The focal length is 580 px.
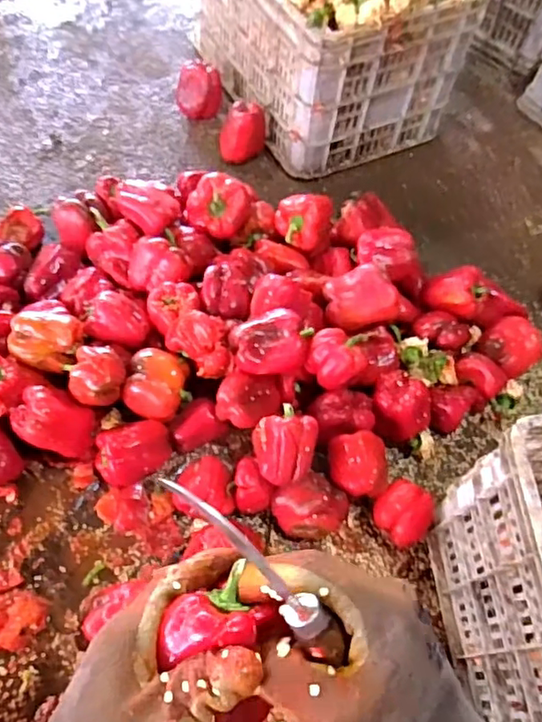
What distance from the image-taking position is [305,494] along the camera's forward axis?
29.41 inches

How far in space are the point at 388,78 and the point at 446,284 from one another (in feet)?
1.342

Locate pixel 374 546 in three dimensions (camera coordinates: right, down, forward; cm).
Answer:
(14.2, 25.9, 78.8)

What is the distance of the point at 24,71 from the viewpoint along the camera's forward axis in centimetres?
127.7

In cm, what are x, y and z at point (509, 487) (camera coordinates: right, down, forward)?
(23.8, 13.1, 59.1)

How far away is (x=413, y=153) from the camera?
4.083 ft

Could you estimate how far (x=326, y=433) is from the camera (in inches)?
31.54

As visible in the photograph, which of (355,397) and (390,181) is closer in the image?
(355,397)

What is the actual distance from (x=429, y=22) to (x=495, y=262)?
0.404 m

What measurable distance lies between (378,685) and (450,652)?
55.5 cm

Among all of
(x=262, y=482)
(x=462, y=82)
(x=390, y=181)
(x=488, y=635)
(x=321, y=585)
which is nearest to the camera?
(x=321, y=585)

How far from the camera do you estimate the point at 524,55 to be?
1.355m

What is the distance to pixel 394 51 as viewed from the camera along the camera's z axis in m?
1.042

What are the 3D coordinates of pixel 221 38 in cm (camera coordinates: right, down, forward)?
(-10.3, -62.3, 122.9)

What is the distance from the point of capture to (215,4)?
3.939 feet

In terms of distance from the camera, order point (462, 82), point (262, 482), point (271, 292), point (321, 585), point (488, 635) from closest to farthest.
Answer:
1. point (321, 585)
2. point (488, 635)
3. point (262, 482)
4. point (271, 292)
5. point (462, 82)

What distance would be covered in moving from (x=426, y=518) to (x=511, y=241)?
61.3 centimetres

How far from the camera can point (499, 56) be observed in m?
1.387

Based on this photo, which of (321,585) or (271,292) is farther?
(271,292)

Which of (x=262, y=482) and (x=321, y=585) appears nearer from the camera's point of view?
(x=321, y=585)

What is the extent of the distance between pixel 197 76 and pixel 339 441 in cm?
79.0

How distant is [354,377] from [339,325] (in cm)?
9.3

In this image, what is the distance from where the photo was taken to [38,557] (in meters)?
0.720
